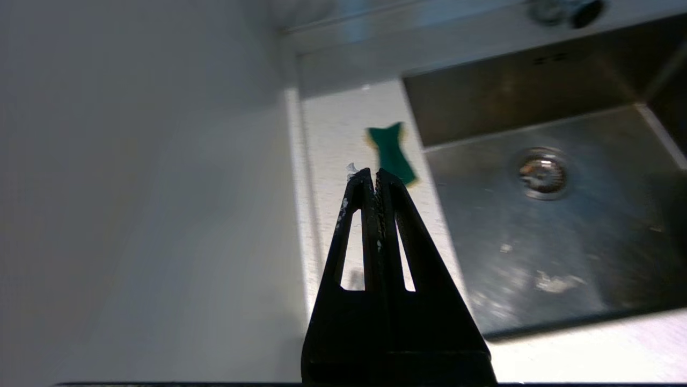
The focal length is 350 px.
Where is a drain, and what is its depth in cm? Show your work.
Pixel: (542, 170)
Edges: (518, 173), (568, 173)
Apparent size = 568 - 518 = 50 px
True size: about 8.4 cm
Depth = focal length * true size / apparent size = 350 * 8.4 / 50 = 58.8 cm
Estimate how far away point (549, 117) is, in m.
0.660
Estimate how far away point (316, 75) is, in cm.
58.0
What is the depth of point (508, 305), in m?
0.529
